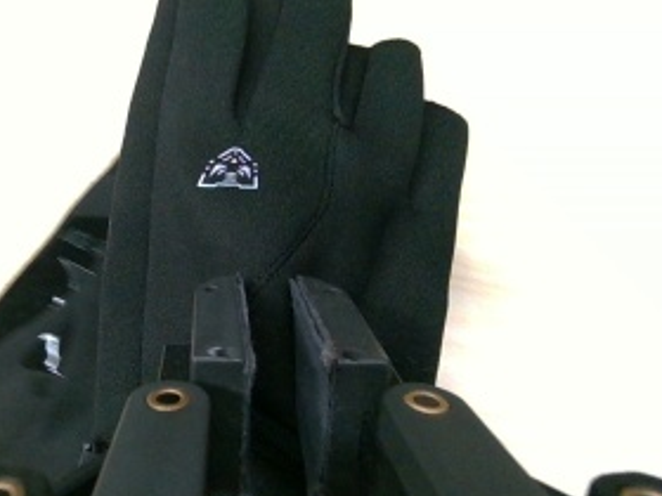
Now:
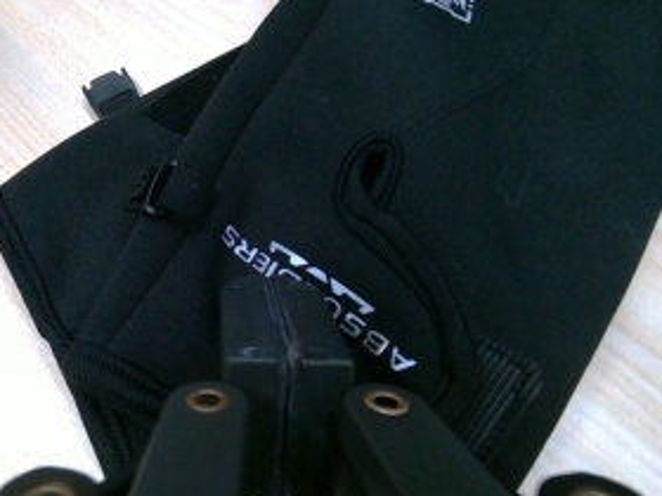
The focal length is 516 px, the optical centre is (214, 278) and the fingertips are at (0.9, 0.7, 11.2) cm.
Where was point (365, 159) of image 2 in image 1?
[86, 309]
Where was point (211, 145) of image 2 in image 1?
[2, 320]
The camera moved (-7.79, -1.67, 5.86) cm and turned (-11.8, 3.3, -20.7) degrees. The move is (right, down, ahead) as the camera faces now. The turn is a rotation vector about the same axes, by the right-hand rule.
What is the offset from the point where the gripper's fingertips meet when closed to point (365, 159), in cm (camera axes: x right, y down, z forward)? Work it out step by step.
In image 1: (86, 309)
Lens distortion: small
Corrected for the turn = (86, 309) rotated by (11.8, -3.3, 20.7) degrees = (68, 149)
Parallax in x = 68 - 365 = -297 px
Pixels from centre = 68 - 214 = -146 px
Depth = (focal length * move right - pixels from centre * move ahead) / parallax = (516 * (-7.79) - (-146) * 5.86) / (-297) = (-4019.64 - (-855.56)) / (-297) = -3164.08 / (-297) = 10.7 cm
Right of the camera = (x - centre x) * depth / focal length = (365 - 214) * 10.7 / 516 = 3.1 cm
Down from the camera = (y - centre y) * depth / focal length = (159 - 278) * 10.7 / 516 = -2.5 cm
Offset = (right, down, depth) - fingertips = (3.1, -2.5, 10.7) - (0.9, 0.7, 11.2) = (2.2, -3.2, -0.5) cm
Between the fingers? no
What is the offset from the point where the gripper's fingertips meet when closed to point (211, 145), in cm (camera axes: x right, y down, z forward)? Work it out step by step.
In image 1: (2, 320)
Lens distortion: small
Corrected for the turn = (2, 320) rotated by (11.8, -3.3, 20.7) degrees = (-19, 128)
Parallax in x = -19 - 211 = -230 px
Pixels from centre = -19 - 214 = -233 px
Depth = (focal length * move right - pixels from centre * move ahead) / parallax = (516 * (-7.79) - (-233) * 5.86) / (-230) = (-4019.64 - (-1365.38)) / (-230) = -2654.26 / (-230) = 11.5 cm
Right of the camera = (x - centre x) * depth / focal length = (211 - 214) * 11.5 / 516 = -0.1 cm
Down from the camera = (y - centre y) * depth / focal length = (145 - 278) * 11.5 / 516 = -3.0 cm
Offset = (right, down, depth) - fingertips = (-0.1, -3.0, 11.5) - (0.9, 0.7, 11.2) = (-1.0, -3.7, 0.3) cm
Between the fingers? no
